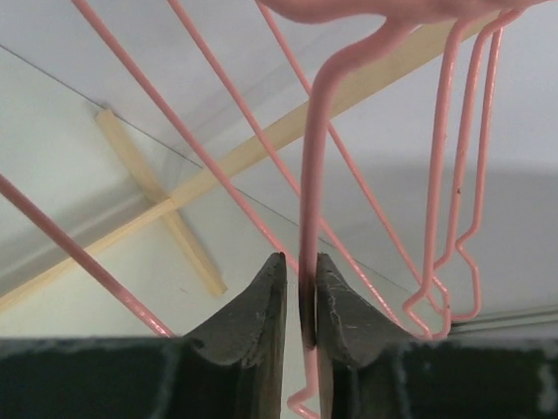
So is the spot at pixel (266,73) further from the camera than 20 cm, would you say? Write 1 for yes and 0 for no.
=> 1
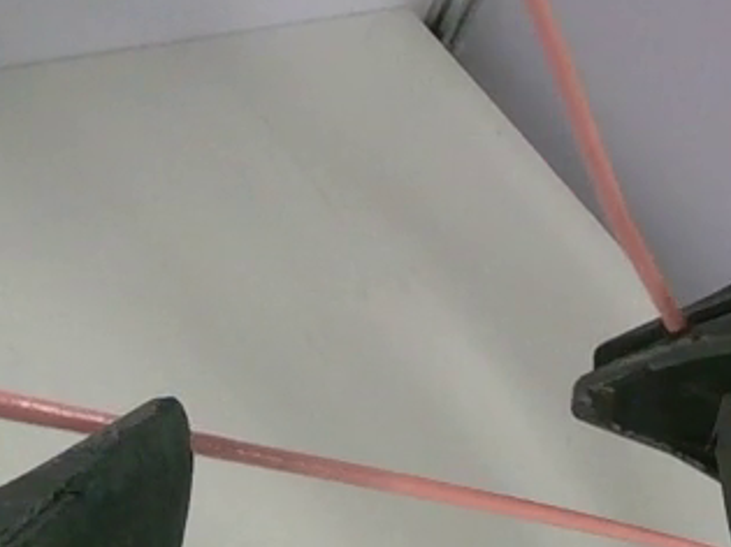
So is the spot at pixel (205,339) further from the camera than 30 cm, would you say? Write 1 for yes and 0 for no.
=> 1
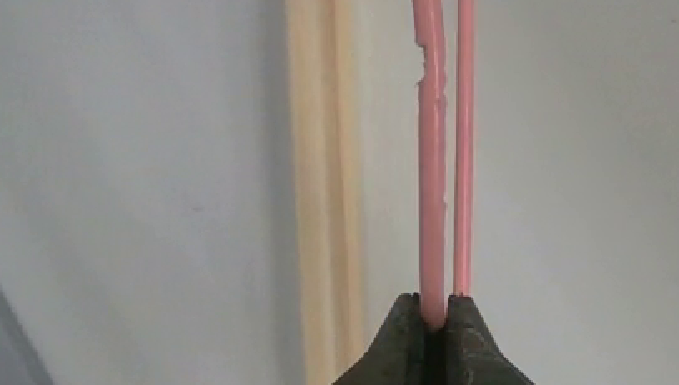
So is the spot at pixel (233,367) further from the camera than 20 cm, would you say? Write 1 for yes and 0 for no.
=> 1
